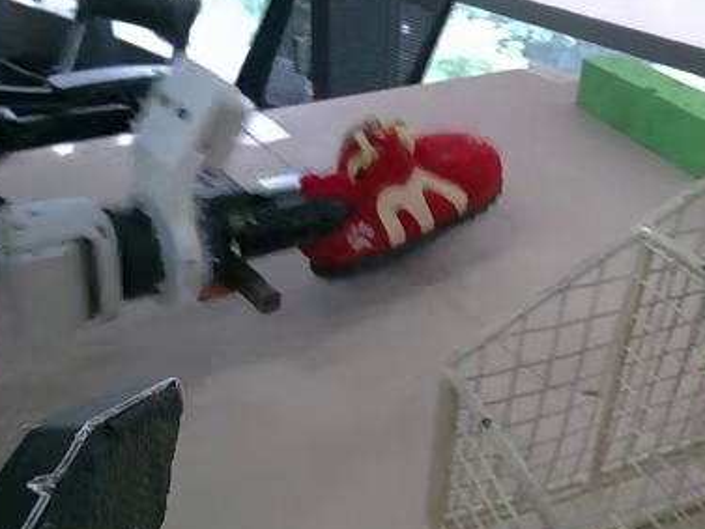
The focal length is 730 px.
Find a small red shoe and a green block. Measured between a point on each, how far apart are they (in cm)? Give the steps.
Small red shoe: pixel (410, 185), depth ≈ 41.4 cm
Green block: pixel (696, 129), depth ≈ 59.6 cm
Difference in the image plane ≈ 25.4 cm
Depth difference = 59.6 - 41.4 = 18.2 cm
Straight-line distance = √(difference in the image plane² + depth difference²) = √(25.4² + 18.2²) = 31.2 cm
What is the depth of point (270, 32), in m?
1.031
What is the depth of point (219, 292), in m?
0.364
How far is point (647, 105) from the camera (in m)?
0.644
